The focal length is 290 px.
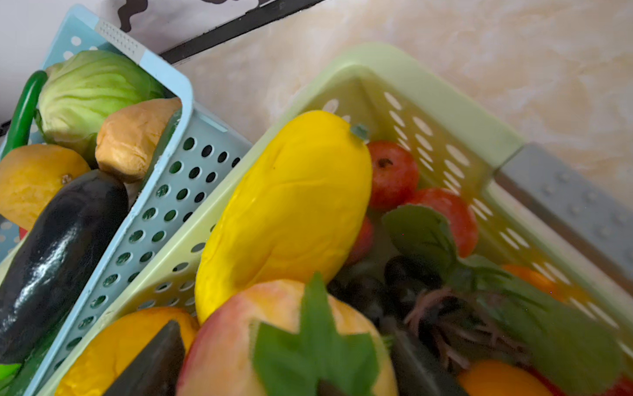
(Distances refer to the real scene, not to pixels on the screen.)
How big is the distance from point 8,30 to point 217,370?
45.7 cm

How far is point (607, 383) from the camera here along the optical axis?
0.093 metres

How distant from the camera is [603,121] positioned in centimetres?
14.8

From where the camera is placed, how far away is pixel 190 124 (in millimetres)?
148

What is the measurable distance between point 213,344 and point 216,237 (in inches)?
2.13

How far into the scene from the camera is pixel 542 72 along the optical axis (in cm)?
15.8

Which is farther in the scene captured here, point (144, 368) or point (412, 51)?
point (412, 51)

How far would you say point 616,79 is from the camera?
14.7 cm

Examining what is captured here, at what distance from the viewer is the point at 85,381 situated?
0.108 meters

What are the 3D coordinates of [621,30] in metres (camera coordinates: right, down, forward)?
(0.141, -0.074, 0.149)

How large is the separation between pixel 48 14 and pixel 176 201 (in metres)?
0.296

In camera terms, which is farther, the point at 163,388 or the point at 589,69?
the point at 589,69

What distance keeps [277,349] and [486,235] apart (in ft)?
0.352

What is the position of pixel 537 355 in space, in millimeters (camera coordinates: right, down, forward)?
(70, 47, 110)

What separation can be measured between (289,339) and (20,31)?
1.486ft

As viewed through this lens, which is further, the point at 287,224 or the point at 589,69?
the point at 589,69

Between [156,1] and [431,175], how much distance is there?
11.73 inches

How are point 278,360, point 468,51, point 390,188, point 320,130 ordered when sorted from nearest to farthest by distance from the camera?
point 278,360 < point 320,130 < point 390,188 < point 468,51

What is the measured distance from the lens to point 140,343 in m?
0.118

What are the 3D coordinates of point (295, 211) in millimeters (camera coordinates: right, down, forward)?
(-7, 4, 94)

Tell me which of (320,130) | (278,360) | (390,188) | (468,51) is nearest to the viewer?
(278,360)

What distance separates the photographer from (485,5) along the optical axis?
6.77 inches

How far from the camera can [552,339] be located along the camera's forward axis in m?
0.101
